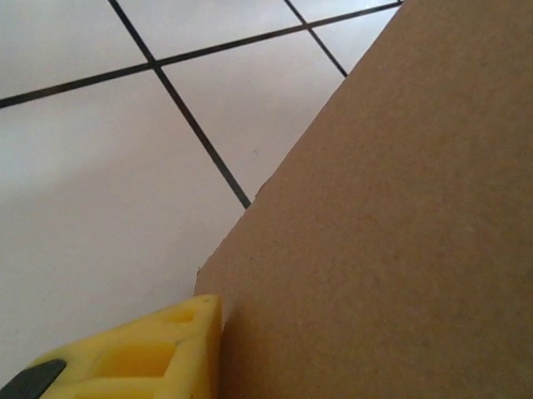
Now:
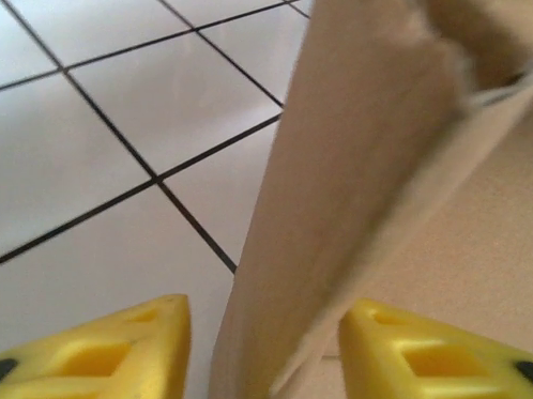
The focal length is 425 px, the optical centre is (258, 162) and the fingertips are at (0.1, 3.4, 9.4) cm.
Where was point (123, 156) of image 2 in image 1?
[117, 28]
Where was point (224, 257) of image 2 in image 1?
[229, 177]
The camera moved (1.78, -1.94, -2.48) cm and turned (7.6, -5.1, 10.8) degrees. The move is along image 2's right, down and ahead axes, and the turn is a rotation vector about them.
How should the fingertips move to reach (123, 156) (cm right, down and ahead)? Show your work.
Match in image 1: (117, 28)
Lens distortion: small
Without the rotation = (117, 28) rotated by (-7.6, 5.1, -10.8) degrees = (145, 114)
Parallax in y = 114 - 156 = -42 px
Pixels from centre = 114 - 162 = -48 px
Depth = (focal length * move down - pixels from centre * move ahead) / parallax = (425 * (-1.94) - (-48) * (-2.48)) / (-42) = (-824.5 - 119.04) / (-42) = -943.54 / (-42) = 22.5 cm
Right of the camera = (x - centre x) * depth / focal length = (123 - 258) * 22.5 / 425 = -7.1 cm
Down from the camera = (y - centre y) * depth / focal length = (156 - 162) * 22.5 / 425 = -0.3 cm
Offset = (right, down, depth) - fingertips = (-7.1, -0.3, 22.5) - (0.1, 3.4, 9.4) = (-7.2, -3.7, 13.1) cm
Between the fingers? no
